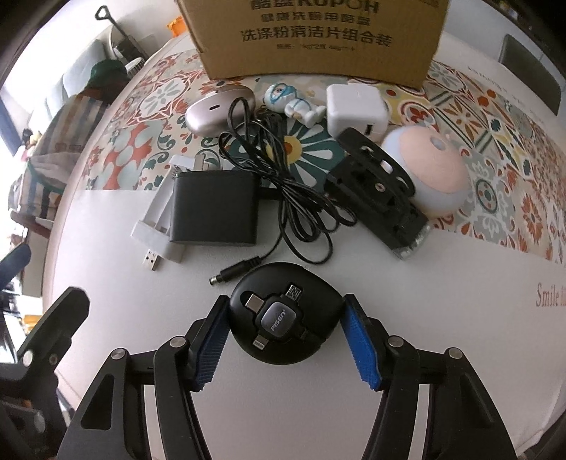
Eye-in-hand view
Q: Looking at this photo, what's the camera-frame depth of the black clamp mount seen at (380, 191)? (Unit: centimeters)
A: 11.0
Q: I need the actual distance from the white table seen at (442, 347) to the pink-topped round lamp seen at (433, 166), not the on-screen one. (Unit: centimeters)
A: 12.0
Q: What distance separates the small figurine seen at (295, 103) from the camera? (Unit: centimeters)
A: 14.1
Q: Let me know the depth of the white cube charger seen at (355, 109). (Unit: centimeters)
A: 12.4
